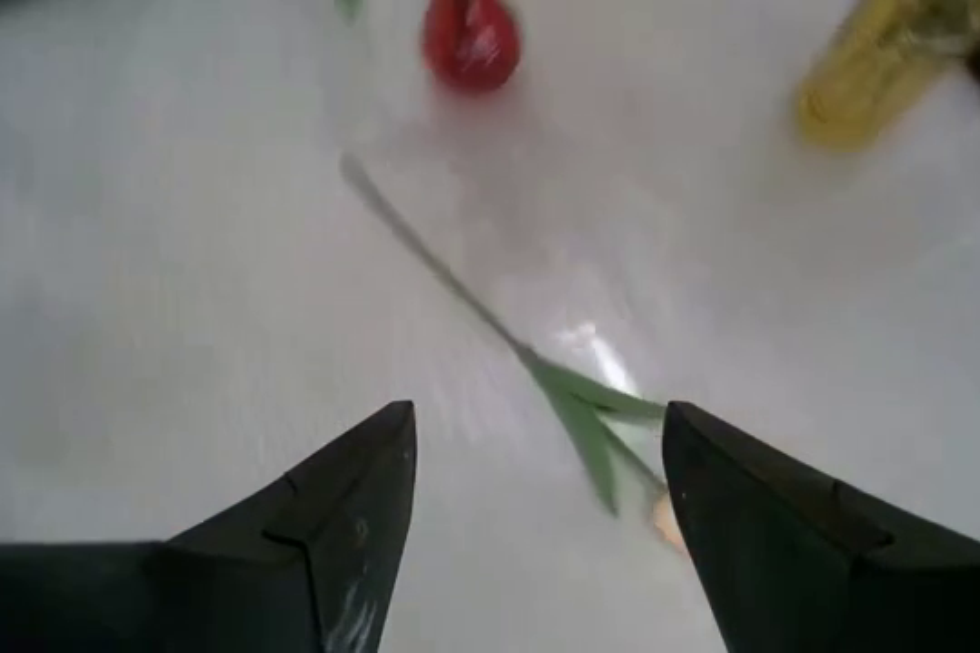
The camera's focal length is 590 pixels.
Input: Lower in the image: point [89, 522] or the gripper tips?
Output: Point [89, 522]
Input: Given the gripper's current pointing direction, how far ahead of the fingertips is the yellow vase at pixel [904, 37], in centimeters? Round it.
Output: 25
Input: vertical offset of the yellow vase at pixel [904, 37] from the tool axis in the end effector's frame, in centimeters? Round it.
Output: up by 9
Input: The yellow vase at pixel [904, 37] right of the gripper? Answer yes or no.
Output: Yes
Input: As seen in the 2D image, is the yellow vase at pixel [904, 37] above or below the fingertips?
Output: Above
